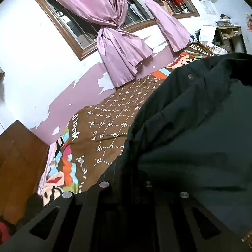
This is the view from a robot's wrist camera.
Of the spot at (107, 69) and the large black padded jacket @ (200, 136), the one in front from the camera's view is the large black padded jacket @ (200, 136).
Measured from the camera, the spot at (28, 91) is 823 millimeters away.
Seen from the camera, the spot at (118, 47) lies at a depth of 852 millimeters.
